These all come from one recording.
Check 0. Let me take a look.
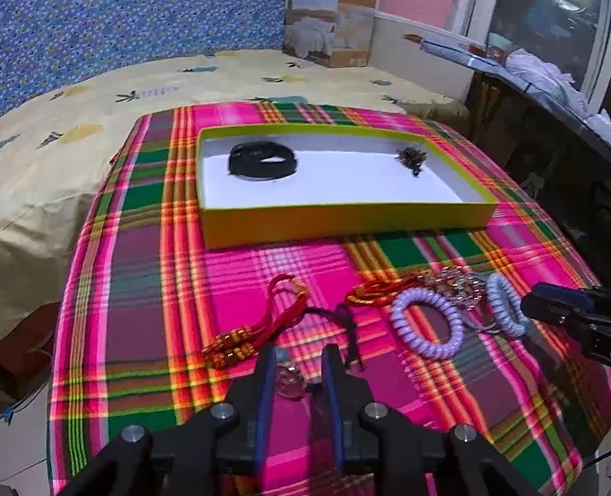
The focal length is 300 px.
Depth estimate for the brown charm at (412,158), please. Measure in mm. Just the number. 328
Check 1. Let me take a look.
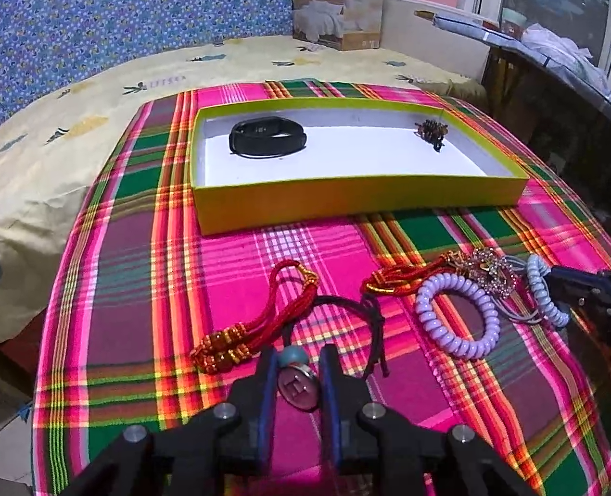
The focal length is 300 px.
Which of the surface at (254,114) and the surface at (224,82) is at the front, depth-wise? surface at (254,114)
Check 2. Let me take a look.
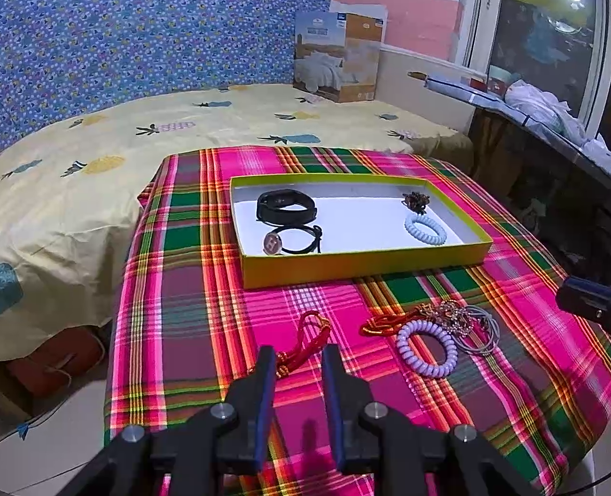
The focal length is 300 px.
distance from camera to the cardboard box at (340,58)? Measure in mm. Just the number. 1269
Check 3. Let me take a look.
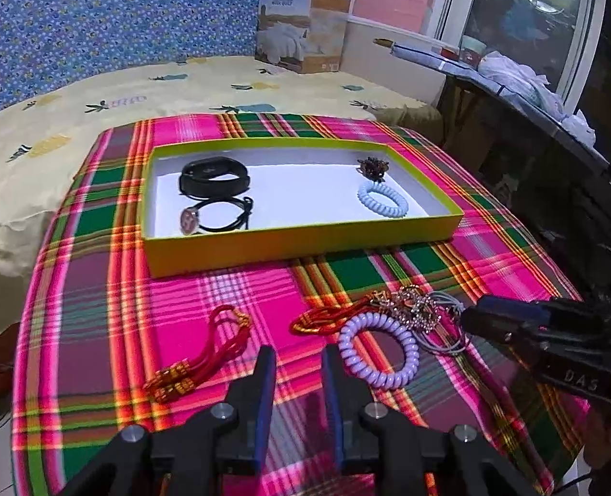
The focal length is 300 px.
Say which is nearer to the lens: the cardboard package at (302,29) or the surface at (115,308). surface at (115,308)
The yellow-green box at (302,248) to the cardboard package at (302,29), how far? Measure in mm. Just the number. 1429
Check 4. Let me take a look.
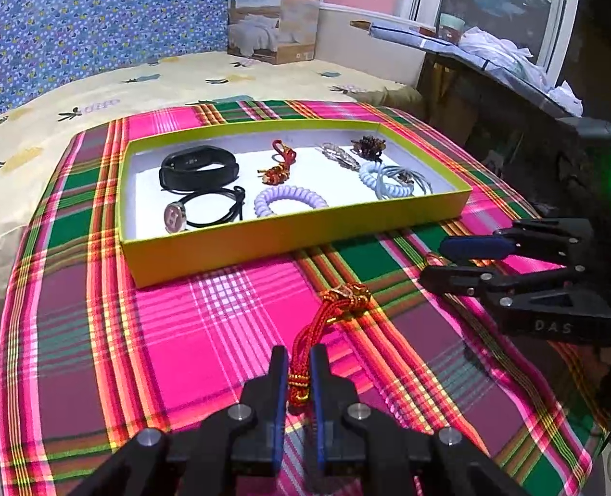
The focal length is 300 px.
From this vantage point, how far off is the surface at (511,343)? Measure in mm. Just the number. 158
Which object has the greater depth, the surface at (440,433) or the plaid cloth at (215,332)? plaid cloth at (215,332)
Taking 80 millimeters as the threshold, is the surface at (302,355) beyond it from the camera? Yes
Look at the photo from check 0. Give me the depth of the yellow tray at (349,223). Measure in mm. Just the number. 213
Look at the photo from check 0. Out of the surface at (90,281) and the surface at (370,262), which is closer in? surface at (90,281)
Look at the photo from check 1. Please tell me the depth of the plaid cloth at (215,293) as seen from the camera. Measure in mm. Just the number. 144
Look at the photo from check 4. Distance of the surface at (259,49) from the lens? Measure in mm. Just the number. 1251
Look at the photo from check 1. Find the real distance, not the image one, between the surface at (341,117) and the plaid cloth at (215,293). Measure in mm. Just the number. 233
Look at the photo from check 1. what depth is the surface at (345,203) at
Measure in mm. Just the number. 180
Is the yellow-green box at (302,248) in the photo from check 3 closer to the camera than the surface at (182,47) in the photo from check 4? Yes
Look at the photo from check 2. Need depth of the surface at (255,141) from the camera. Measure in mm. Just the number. 750
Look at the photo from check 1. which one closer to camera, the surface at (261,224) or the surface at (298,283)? surface at (298,283)
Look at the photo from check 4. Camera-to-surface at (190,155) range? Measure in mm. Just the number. 235
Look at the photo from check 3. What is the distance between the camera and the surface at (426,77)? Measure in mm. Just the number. 1169
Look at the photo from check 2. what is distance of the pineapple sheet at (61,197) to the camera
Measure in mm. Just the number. 437
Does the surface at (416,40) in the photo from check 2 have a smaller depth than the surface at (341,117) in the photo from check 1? No
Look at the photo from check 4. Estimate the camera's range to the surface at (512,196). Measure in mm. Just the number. 350
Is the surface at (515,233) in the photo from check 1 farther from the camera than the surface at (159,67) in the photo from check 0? No
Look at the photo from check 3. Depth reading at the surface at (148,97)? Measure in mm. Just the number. 736
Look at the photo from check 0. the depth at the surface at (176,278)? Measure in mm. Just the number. 173
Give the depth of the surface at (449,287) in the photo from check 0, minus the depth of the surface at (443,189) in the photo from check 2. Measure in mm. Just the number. -284
